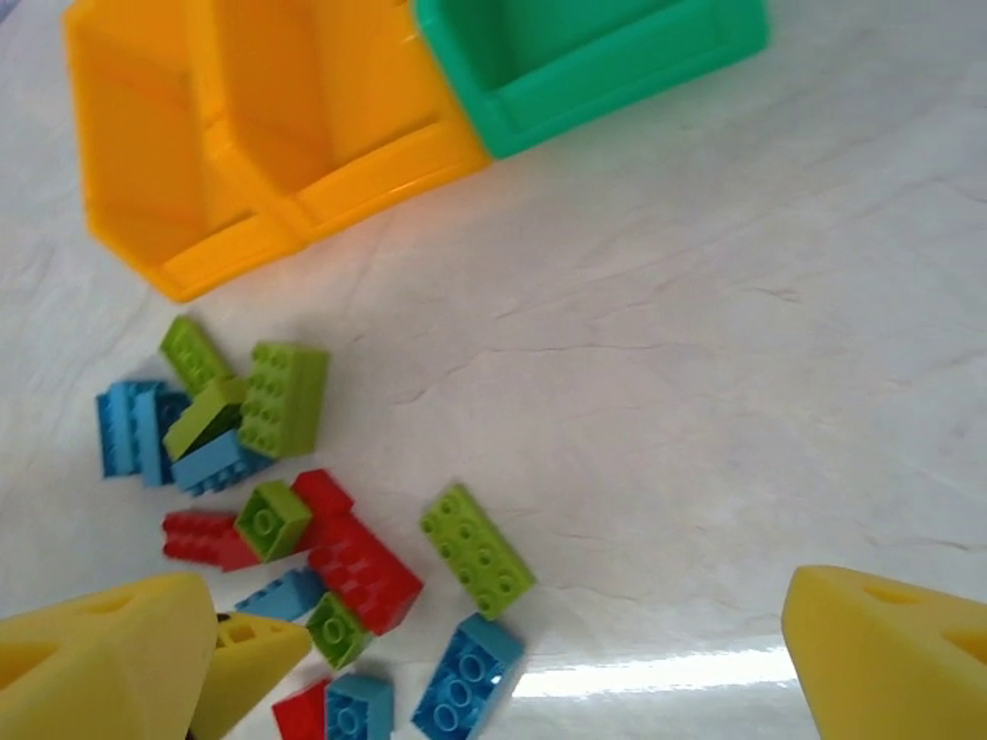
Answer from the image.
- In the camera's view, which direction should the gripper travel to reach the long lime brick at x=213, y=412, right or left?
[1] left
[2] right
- 1
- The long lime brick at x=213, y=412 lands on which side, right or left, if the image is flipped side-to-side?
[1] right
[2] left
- 1
